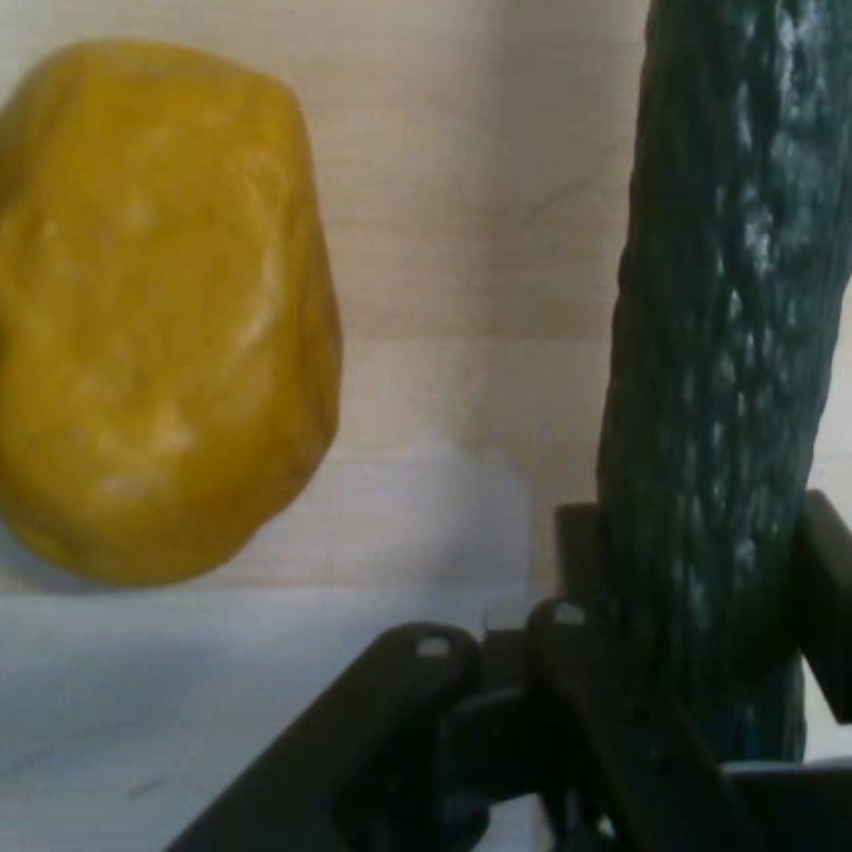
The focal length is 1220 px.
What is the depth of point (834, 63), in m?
0.150
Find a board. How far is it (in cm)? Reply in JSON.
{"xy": [452, 124], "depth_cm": 24.9}
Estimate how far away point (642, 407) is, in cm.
16.1
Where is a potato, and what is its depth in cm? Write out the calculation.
Position in the image: (152, 312)
Endpoints: (126, 41), (179, 581)
Size in the image = sqrt((179 - 126)^2 + (581 - 41)^2) = 543 px
Real size: about 8.9 cm
Distance = focal length * real size / size in the image = 1220 * 8.9 / 543 = 20.0 cm
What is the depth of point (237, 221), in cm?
19.2
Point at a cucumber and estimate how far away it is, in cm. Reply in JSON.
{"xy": [759, 268], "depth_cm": 15.3}
